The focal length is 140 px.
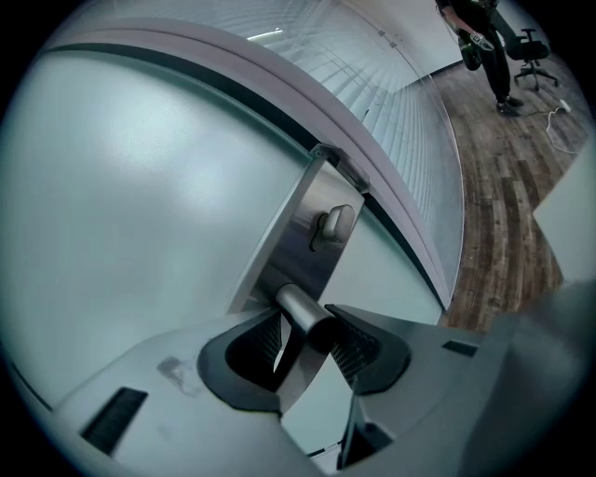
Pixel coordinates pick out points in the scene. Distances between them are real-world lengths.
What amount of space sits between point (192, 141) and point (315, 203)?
0.443ft

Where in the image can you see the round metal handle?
(300,310)

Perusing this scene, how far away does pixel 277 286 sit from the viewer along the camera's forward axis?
4.43 inches

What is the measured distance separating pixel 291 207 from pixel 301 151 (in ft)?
0.255

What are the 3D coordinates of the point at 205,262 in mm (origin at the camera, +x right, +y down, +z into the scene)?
(-87, 23, 114)

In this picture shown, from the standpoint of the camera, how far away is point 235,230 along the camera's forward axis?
0.123 m

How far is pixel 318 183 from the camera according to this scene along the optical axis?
0.118 meters

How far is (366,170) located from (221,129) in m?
0.167

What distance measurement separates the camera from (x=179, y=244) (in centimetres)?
10.4

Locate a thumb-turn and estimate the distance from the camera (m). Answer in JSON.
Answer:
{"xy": [336, 224], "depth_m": 0.109}

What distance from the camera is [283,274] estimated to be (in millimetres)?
114

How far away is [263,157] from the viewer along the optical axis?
0.426ft

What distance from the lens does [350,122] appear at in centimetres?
13.5

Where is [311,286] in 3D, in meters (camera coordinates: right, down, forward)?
(0.010, 0.044, 0.121)

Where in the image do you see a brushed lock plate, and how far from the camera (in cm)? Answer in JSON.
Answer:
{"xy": [302, 238], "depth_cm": 11.7}

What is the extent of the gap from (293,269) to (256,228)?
54 millimetres

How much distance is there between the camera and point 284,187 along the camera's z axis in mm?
142
